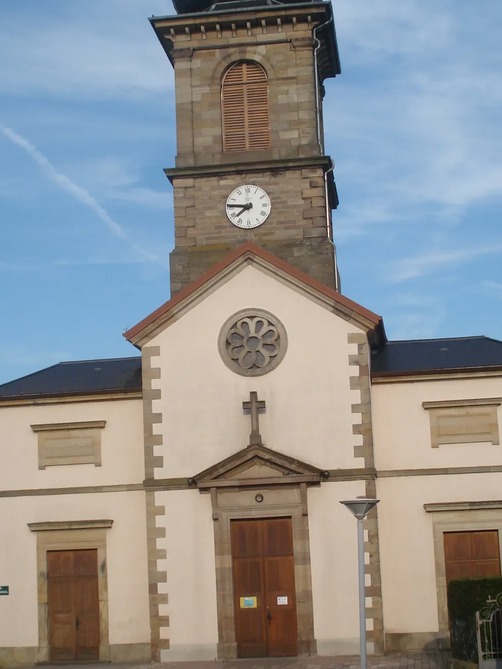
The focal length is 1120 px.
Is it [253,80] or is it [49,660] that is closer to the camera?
[49,660]

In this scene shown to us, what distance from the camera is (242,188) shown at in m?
31.0

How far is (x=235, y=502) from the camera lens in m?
25.6

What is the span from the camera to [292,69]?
3148 cm

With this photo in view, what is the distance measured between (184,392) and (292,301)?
3344 millimetres

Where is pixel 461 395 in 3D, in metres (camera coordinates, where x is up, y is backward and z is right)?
(-1.48, -26.93, 5.08)

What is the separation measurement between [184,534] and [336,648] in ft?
14.1

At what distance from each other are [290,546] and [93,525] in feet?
16.3

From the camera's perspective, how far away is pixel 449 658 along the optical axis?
21.5 metres

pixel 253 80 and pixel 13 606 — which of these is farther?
pixel 253 80

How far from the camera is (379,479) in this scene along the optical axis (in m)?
26.6

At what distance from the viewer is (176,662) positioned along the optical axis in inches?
986

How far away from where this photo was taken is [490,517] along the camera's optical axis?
86.2ft

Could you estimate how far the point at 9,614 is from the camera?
88.3 ft

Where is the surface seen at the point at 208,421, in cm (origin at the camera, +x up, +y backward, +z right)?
(-205, -2619, -99)

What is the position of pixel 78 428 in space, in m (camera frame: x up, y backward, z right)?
(-2.32, -27.70, -4.28)

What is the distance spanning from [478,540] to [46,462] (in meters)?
10.7

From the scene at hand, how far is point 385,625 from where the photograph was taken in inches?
1015

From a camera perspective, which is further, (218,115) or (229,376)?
(218,115)

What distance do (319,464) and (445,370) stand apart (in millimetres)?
3921

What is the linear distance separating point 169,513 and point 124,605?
272 cm
